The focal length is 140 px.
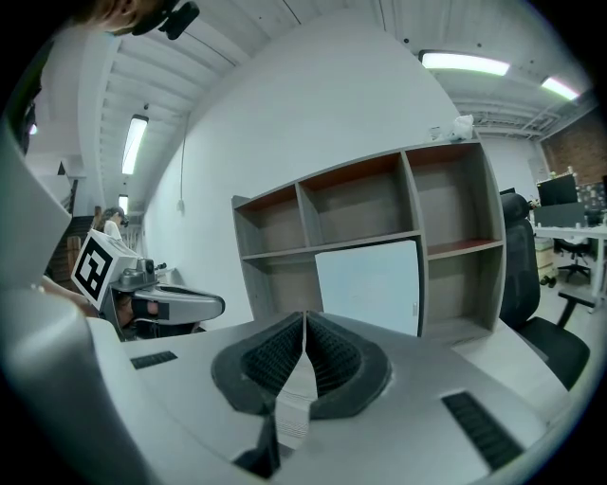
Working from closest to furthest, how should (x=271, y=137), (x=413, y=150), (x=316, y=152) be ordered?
(x=413, y=150) < (x=316, y=152) < (x=271, y=137)

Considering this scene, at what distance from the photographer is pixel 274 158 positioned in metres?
0.621

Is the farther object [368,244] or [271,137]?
[271,137]

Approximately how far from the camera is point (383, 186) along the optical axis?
43.4cm

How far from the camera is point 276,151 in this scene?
613 millimetres

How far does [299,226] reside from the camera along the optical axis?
23.09 inches

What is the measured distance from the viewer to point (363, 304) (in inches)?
13.02

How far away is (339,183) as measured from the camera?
0.490m

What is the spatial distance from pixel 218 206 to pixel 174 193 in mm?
1047

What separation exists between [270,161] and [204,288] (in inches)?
43.75

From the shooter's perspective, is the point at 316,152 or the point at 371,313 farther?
the point at 316,152

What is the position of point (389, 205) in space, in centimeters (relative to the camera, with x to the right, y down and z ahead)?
(28.4, -12.2, 43.2)

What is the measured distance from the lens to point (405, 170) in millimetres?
303

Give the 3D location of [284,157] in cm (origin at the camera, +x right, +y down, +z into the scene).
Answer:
(-9.1, -38.2, 59.7)

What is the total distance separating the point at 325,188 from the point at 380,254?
1.063ft

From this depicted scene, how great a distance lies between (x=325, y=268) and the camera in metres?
0.371

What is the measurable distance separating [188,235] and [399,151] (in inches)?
60.44

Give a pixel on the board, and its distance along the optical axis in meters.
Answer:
(371, 283), 0.321 meters
